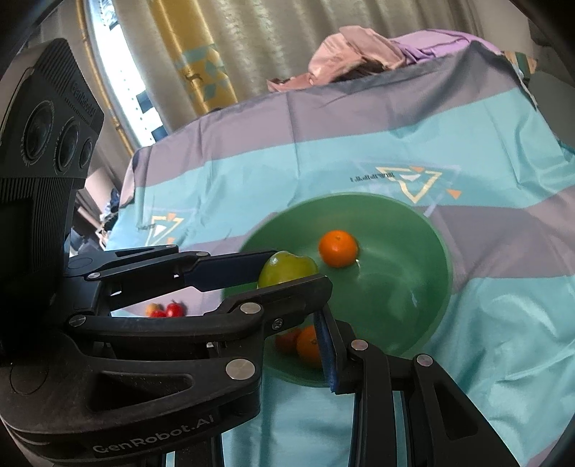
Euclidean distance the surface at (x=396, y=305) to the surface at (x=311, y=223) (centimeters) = 13.6
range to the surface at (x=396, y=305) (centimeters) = 20.2
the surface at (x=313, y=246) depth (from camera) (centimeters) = 27.9
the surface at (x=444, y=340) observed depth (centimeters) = 15.1
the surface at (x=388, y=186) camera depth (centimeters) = 34.3
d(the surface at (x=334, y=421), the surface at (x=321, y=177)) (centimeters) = 41.2
